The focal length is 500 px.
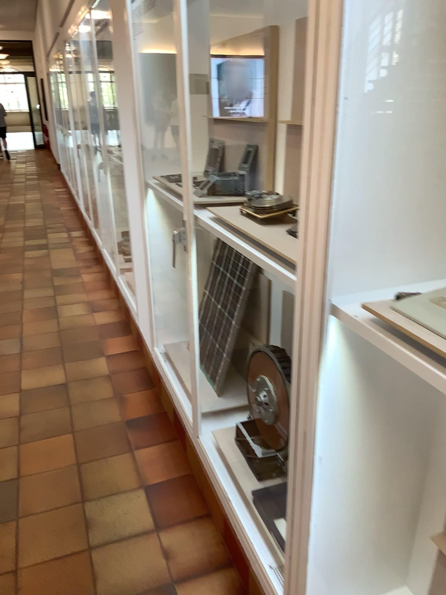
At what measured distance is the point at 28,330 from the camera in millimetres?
3557

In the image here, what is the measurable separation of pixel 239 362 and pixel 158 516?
857mm

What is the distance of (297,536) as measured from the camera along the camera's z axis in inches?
49.8

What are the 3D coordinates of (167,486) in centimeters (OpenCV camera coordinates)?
(-23, 83, 212)

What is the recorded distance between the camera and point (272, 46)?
1776mm

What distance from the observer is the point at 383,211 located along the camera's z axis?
1000 mm

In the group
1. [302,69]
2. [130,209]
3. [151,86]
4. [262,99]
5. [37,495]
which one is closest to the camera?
[302,69]

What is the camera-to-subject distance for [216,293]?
8.23 feet

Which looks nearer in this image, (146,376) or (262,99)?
(262,99)

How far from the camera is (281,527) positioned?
1.57 m

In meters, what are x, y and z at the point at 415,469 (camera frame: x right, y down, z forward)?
(0.51, 0.47, 1.31)

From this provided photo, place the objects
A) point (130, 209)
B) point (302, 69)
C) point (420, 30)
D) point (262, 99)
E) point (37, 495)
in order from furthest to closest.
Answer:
point (130, 209) → point (37, 495) → point (262, 99) → point (302, 69) → point (420, 30)

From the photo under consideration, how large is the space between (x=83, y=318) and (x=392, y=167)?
3.11 m

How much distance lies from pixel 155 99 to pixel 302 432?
202 cm

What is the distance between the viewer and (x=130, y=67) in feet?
8.40

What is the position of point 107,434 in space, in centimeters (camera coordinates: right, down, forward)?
(-57, 71, 245)

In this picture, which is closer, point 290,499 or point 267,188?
point 290,499

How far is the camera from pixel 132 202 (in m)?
2.88

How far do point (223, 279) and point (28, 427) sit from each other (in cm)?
124

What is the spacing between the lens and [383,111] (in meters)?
0.93

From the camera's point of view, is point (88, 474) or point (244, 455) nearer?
point (244, 455)

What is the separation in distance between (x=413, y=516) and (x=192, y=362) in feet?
4.61

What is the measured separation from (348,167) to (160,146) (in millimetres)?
1874
